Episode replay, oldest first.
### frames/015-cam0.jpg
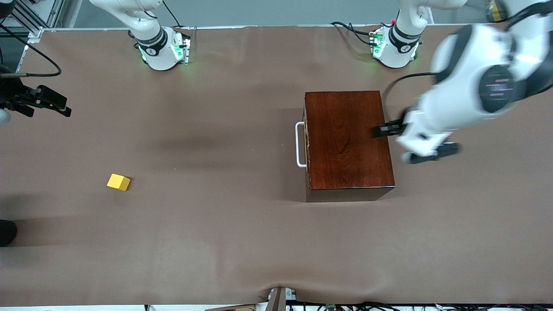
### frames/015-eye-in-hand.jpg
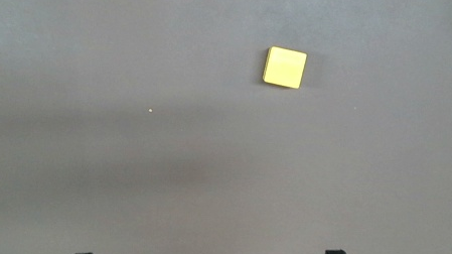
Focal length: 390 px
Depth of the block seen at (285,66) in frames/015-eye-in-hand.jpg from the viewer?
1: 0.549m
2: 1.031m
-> 1
